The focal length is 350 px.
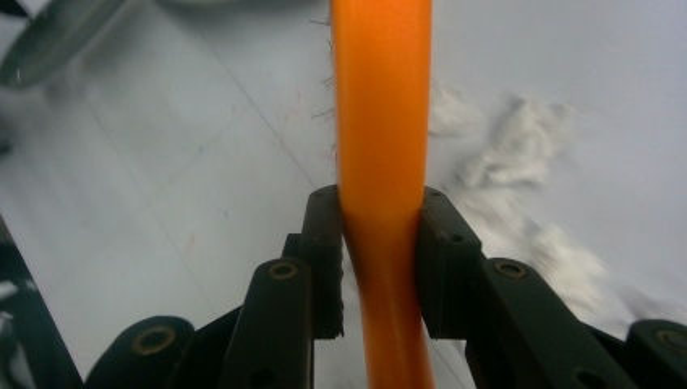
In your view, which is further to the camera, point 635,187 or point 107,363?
point 635,187

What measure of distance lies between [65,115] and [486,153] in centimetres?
26.4

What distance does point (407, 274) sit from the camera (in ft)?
0.305

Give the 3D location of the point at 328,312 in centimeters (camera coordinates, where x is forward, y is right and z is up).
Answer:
(7.9, -0.3, -2.6)

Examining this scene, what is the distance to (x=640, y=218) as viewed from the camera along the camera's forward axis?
145 mm

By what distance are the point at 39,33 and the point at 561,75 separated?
265 millimetres

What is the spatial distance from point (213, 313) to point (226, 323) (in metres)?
0.146

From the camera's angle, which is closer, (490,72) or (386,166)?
(386,166)

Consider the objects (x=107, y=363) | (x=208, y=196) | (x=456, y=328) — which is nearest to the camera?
(x=107, y=363)

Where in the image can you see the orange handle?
(381, 122)

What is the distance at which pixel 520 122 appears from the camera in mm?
160

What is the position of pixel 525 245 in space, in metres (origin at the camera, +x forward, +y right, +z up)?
(0.155, 0.081, -0.022)

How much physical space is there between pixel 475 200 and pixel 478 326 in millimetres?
100

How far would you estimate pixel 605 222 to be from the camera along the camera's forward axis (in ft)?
0.488

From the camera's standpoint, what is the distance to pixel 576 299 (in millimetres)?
151

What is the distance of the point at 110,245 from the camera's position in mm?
221

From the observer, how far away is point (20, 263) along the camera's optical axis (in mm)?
245

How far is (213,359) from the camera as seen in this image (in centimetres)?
6.4
